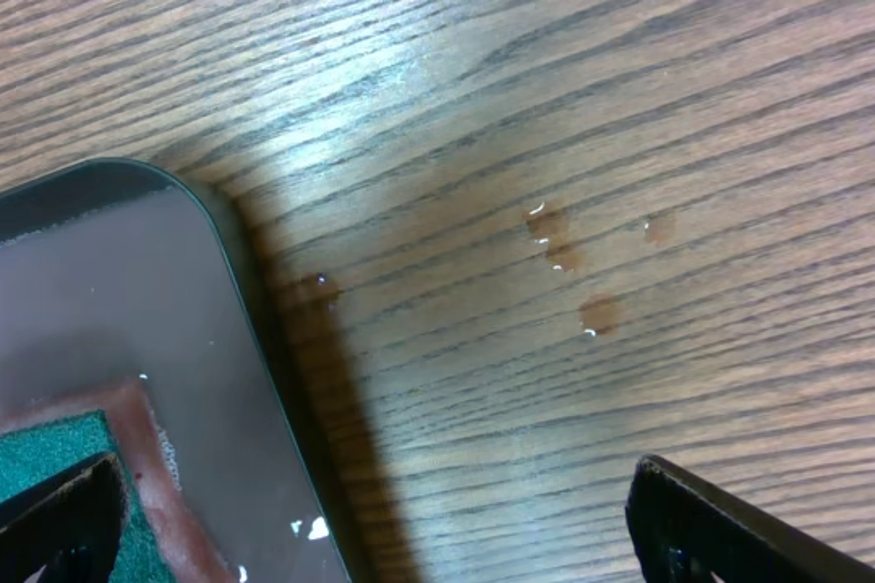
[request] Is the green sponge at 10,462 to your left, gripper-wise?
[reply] Yes.
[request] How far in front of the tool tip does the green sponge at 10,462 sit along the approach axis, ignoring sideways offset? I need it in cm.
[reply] 5.8 centimeters.
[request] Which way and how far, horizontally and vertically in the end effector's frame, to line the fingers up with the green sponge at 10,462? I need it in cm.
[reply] Left 11.8 centimeters and down 5.0 centimeters.
